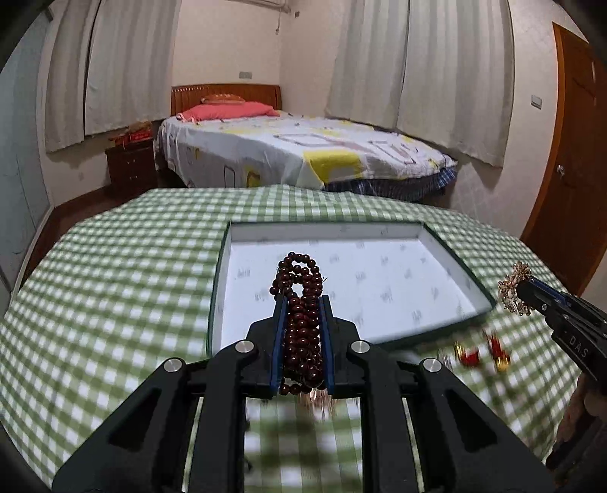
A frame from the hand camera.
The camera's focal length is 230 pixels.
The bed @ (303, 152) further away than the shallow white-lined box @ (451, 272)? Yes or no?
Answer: Yes
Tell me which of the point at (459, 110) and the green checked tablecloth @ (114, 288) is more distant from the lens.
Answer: point at (459, 110)
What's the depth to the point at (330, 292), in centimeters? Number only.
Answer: 27.3
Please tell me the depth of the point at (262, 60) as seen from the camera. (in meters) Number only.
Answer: 2.160
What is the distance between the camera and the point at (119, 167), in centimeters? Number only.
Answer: 145.0
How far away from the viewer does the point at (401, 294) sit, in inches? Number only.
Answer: 10.8
